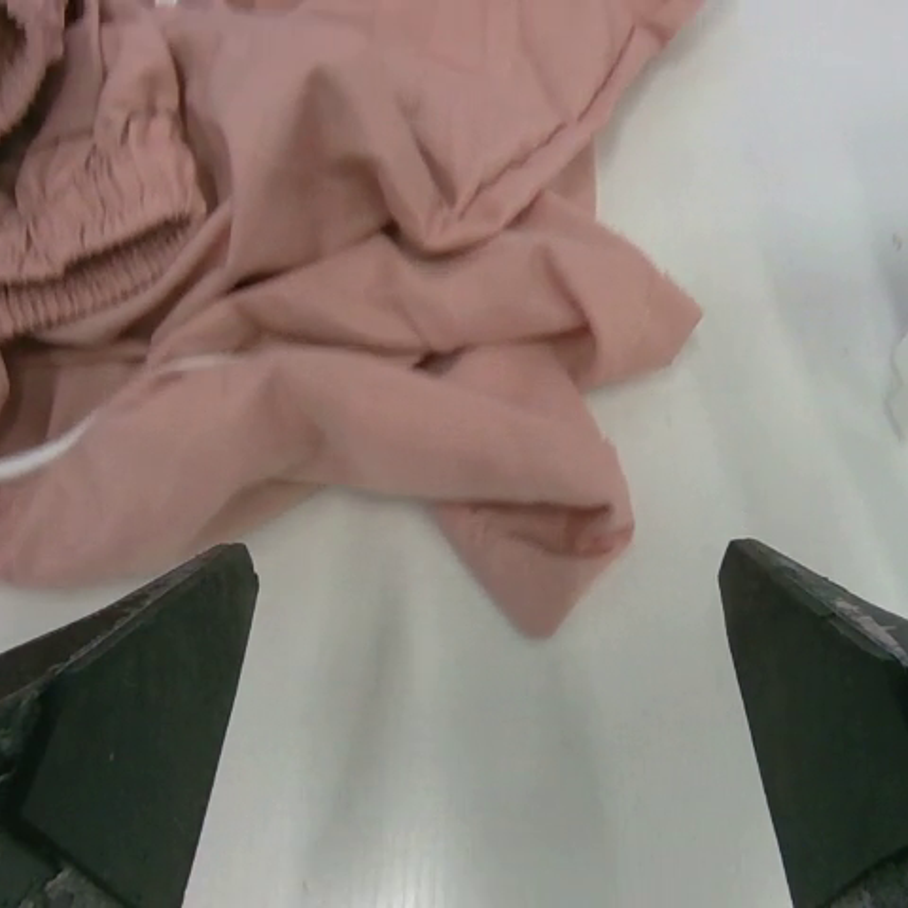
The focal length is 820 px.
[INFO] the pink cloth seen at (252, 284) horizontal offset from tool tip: left 2.8 in
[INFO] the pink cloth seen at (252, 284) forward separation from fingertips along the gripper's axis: 4.5 in
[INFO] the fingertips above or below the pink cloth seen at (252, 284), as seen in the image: below
